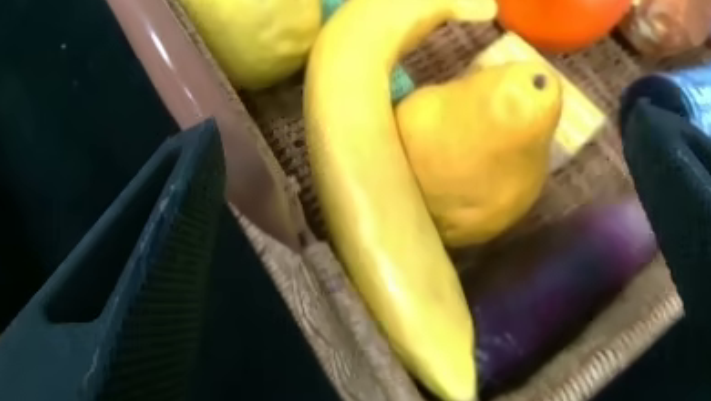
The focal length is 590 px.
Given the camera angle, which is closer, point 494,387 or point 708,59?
point 494,387

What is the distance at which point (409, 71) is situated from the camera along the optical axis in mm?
293

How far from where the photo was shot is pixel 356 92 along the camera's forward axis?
0.216m

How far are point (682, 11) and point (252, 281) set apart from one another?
0.249m

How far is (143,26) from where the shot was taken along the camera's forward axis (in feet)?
0.475

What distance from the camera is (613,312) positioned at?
0.214 m

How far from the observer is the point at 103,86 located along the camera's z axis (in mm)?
264

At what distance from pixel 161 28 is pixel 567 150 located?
0.192m

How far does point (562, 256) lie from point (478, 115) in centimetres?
7.1

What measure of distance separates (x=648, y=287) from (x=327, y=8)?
181 millimetres

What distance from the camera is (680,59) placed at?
0.337 m

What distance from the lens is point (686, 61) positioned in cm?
33.8

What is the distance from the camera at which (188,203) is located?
104 millimetres

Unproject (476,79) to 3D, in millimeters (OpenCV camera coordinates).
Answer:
(43, -43, 205)

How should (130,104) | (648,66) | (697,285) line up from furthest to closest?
(648,66) > (130,104) > (697,285)

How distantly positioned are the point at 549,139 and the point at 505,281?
0.182 ft

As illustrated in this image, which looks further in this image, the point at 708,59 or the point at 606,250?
the point at 708,59

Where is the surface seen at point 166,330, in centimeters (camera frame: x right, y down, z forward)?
(-2.8, 2.0, 9.2)

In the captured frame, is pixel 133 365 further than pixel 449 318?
No

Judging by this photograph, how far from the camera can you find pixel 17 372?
7.1cm

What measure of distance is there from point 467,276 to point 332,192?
0.064 m

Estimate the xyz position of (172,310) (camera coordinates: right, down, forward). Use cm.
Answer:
(-2.9, 1.7, 9.5)

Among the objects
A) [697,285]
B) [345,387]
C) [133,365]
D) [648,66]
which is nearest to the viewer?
[133,365]
